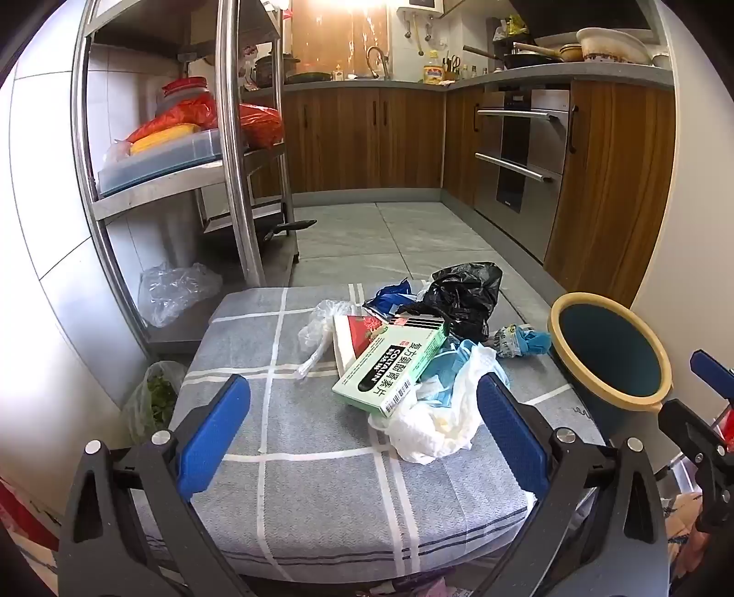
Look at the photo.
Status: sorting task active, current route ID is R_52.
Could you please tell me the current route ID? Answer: The current route ID is R_52.
For this image, determine the depth of the surface at (x=546, y=272). Measure in inches. Number only. Answer: 31.7
How far is the surface at (x=329, y=386) from where the picture was taken? Measure in inches. Number only. Answer: 12.6
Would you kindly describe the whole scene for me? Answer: This is a kitchen with wooden cabinets, a grey worktop and a metal shelving rack on the left. In front, a table covered with a grey and white checked cloth holds a small pile of packaging, bags and crumpled white material. A dark bin with a tan rim stands to the right.
Distance, the surface at (x=194, y=400) to the spot at (x=466, y=80)? Measure in inches. Number only. Answer: 62.5
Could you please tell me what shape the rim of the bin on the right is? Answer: Round, like a ring.
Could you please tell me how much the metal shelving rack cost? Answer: Sorry, the photo can't tell me that.
If I'm looking through this camera, how far away is the green box at (x=390, y=365)? Measure in inches. Number only. Answer: 10.6
